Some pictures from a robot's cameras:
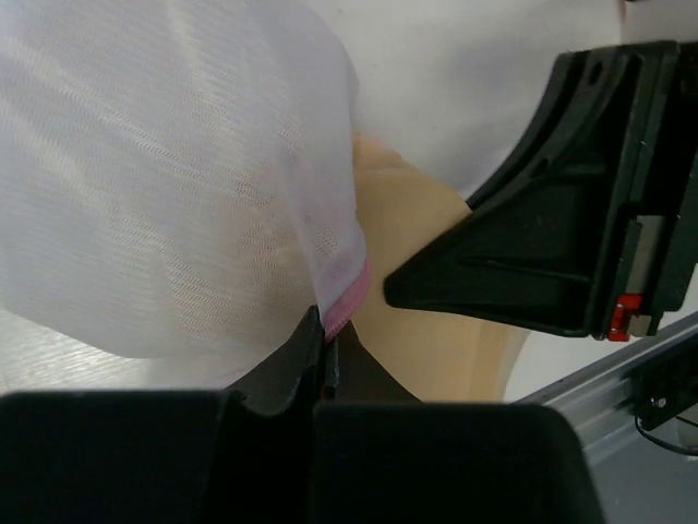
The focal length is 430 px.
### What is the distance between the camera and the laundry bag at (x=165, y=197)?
25.8 centimetres

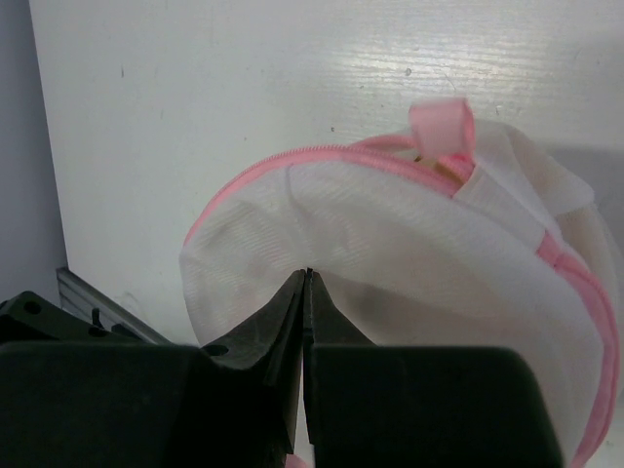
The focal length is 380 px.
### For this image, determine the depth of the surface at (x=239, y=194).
15.4 centimetres

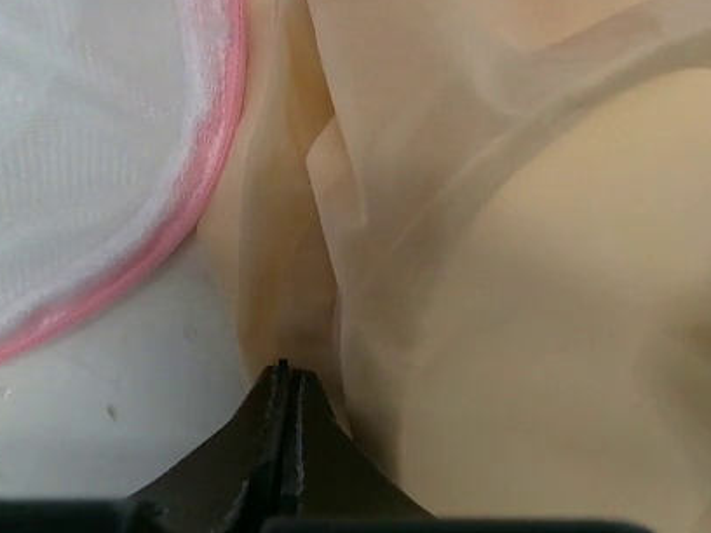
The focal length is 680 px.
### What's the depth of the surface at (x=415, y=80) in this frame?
11.4 centimetres

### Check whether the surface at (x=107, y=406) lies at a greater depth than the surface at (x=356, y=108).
Yes

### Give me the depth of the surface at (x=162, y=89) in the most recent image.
14.0 centimetres

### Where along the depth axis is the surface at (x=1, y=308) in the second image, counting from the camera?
18.7 centimetres

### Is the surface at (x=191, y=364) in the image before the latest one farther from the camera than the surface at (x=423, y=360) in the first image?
No

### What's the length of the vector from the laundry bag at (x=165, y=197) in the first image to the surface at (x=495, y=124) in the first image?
23.7 centimetres

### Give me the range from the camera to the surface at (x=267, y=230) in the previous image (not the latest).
15.6 centimetres

